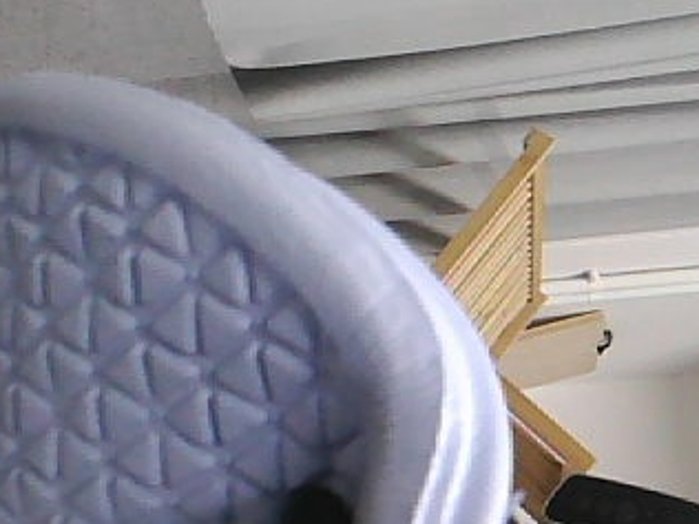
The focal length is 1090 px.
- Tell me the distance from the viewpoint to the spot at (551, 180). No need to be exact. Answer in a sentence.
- The camera depth at the spot at (551, 180) is 1184 mm.
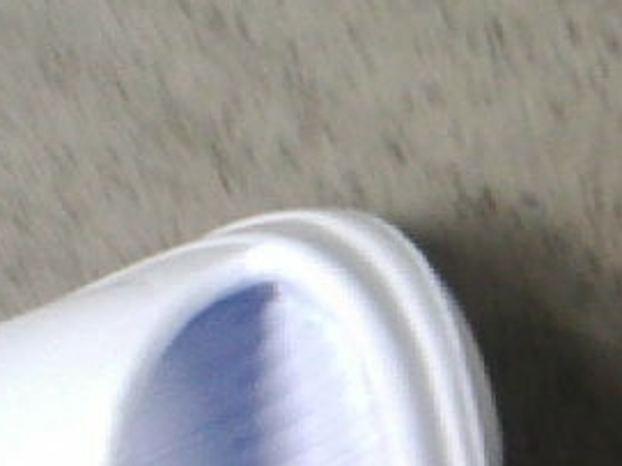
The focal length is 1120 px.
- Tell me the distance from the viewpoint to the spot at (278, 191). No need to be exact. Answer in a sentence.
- The camera depth at the spot at (278, 191) is 219 mm.
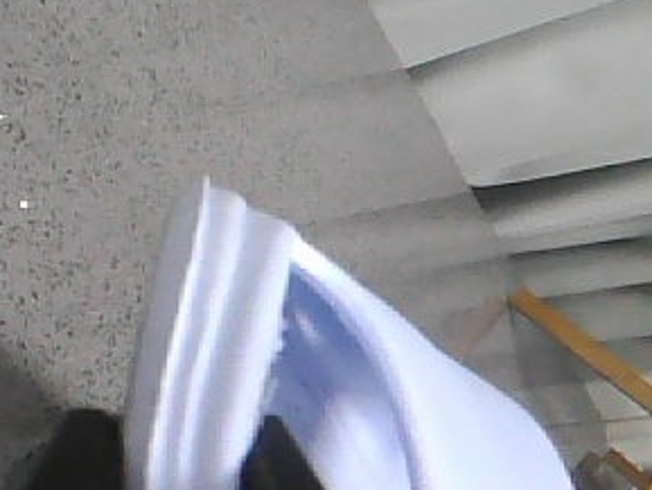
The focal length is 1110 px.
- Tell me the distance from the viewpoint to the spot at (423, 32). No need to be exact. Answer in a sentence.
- The camera depth at the spot at (423, 32) is 786 mm.
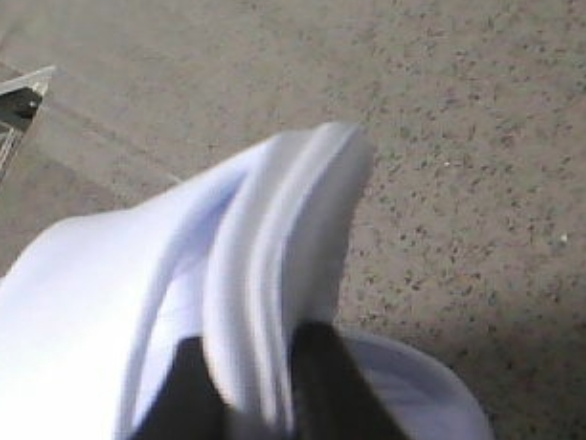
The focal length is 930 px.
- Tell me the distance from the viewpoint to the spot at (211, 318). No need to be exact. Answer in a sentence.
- The camera depth at the spot at (211, 318) is 104 mm.
